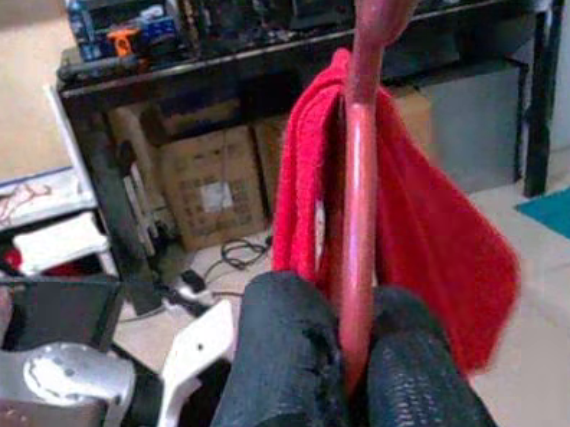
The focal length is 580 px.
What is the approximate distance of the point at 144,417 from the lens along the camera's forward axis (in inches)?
13.85

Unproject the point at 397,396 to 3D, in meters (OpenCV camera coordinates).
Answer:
(0.013, 0.021, 0.064)

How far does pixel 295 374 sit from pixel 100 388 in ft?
1.04

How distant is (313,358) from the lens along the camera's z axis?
0.222ft

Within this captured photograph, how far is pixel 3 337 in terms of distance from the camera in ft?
3.21

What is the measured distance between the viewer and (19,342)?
99.4 centimetres

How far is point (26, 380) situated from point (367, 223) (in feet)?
1.04

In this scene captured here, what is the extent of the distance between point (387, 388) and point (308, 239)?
5.6cm

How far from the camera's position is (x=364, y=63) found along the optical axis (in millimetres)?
87

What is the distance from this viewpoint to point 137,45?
4.977ft

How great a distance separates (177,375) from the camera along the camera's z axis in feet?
1.13

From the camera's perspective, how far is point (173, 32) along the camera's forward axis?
1562mm

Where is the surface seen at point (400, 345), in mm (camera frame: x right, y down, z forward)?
(15, 17, 71)

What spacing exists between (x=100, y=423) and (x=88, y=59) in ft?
4.37

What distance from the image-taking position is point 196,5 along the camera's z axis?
1.60 m

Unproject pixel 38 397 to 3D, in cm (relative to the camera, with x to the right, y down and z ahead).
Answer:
(-14.4, 10.8, 32.9)

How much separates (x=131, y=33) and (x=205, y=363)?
4.282ft
